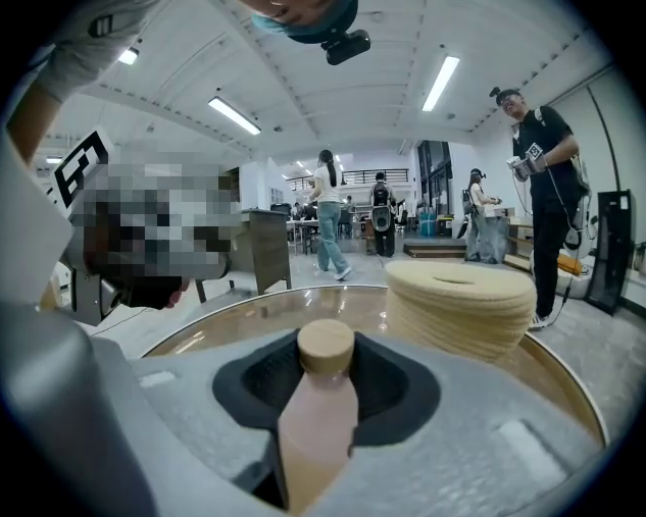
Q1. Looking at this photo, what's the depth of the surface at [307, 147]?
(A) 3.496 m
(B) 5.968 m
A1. A

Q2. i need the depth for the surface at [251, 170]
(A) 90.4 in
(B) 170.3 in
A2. B

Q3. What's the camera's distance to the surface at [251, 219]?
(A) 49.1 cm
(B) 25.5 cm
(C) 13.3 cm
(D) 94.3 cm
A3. D

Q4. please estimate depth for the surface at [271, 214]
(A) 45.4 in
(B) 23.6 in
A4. A

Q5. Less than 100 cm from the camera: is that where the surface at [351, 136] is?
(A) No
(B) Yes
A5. A

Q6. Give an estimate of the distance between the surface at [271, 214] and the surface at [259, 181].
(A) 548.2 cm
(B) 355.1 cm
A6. B

